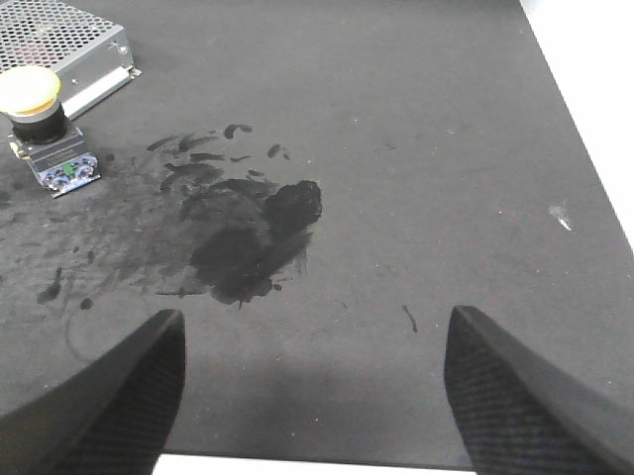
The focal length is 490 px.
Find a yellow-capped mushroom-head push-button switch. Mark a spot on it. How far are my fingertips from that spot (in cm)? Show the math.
Where the fingertips would meet: at (317, 343), depth ≈ 12.0 cm
Yellow-capped mushroom-head push-button switch: at (30, 88), depth ≈ 28.0 cm
Forward = object depth - fingertip depth = 28.0 - 12.0 = 16.0 cm
Right of the fingertips ≈ -16.3 cm
Down from the fingertips ≈ -10.6 cm
Distance = √(forward² + right² + down²) = √(16.0² + (-16.3)² + (-10.6)²) = 25.2 cm
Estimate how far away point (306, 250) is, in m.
0.31
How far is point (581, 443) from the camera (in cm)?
6.6
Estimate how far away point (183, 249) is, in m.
0.30
